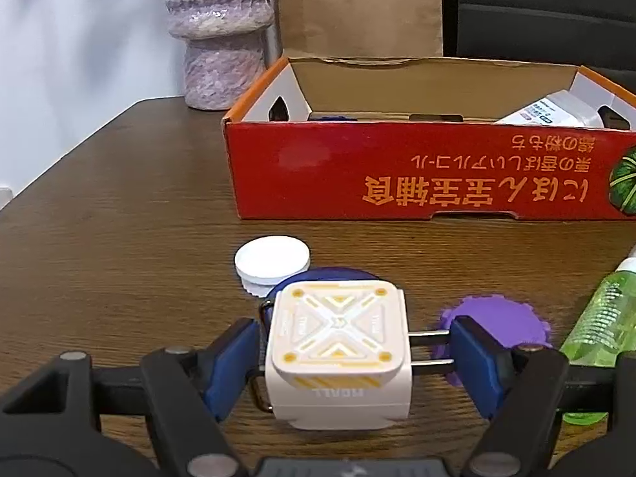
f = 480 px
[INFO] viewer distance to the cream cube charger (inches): 5.1
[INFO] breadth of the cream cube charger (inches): 1.6
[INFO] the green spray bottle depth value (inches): 7.0
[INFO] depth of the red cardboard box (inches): 11.5
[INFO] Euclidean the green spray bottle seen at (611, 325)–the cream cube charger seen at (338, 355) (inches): 4.8
